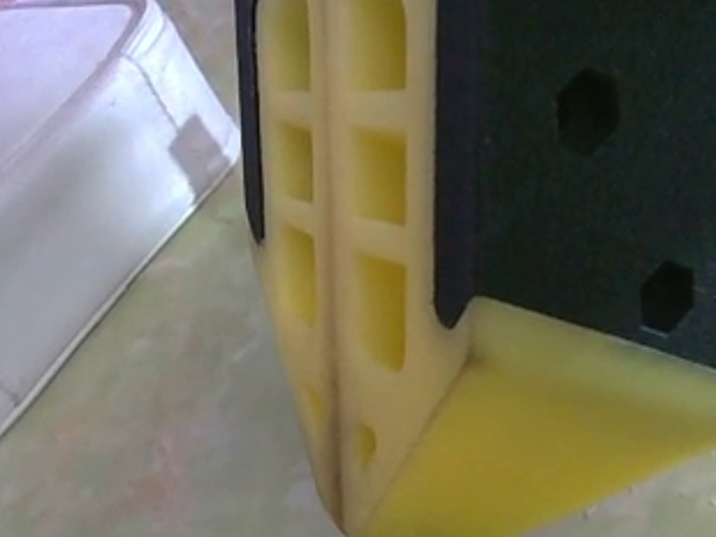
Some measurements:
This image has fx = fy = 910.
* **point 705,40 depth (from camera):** 2.7 in
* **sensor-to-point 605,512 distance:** 10.6 in
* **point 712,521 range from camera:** 10.0 in
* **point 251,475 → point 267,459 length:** 0.3 in
